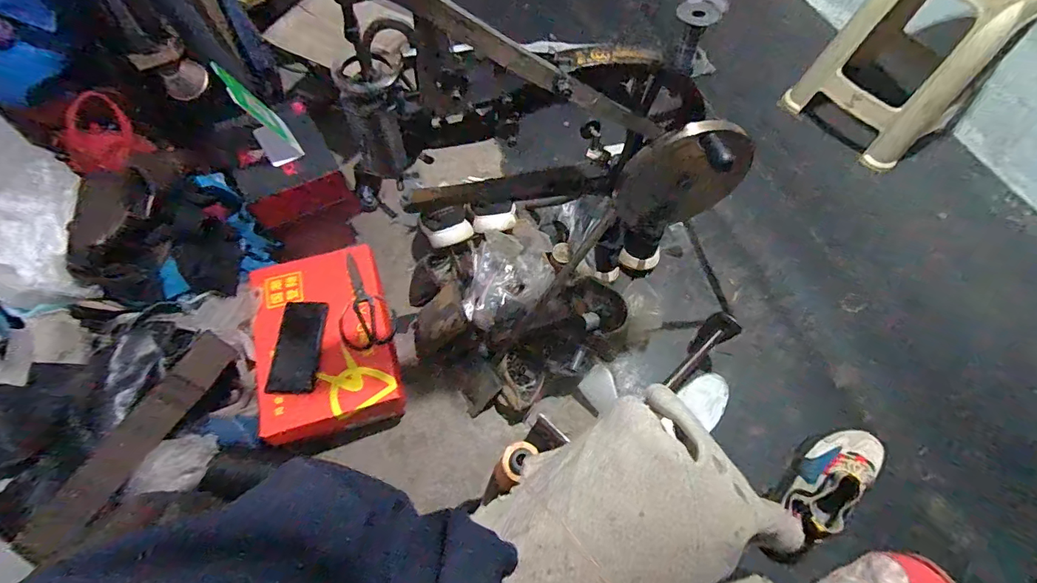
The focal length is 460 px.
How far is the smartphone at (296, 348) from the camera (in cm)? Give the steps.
Edges: (309, 302), (288, 393)
Real size across the view ≈ 15.6 cm
Size in pixels = √((309 - 288)² + (393 - 302)²) = 93 px
Depth = focal length · real size / size in pixels = 460 · 15.6 / 93 = 77.2 cm
